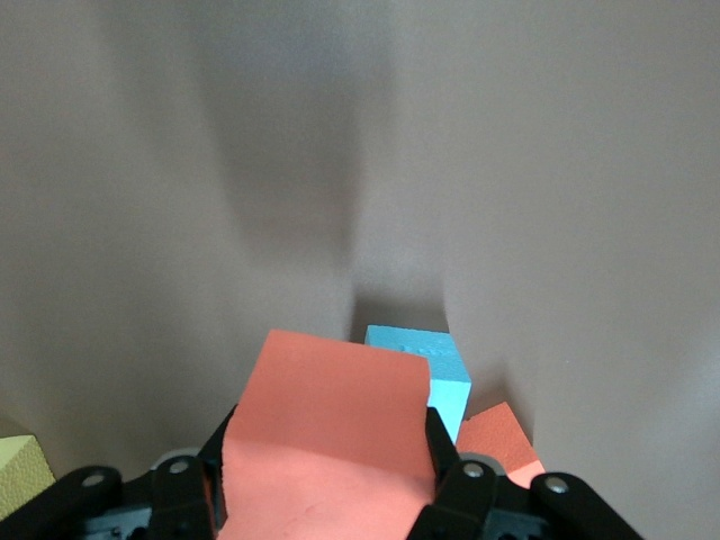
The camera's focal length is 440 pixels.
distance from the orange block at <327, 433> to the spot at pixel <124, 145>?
216 millimetres
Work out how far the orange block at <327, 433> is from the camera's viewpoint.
122 millimetres
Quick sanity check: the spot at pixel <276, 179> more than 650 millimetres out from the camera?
no
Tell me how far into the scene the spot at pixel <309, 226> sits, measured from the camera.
274 millimetres
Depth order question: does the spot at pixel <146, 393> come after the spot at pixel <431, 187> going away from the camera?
yes
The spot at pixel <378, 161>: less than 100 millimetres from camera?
no
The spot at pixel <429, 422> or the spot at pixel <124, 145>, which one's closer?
the spot at pixel <429, 422>
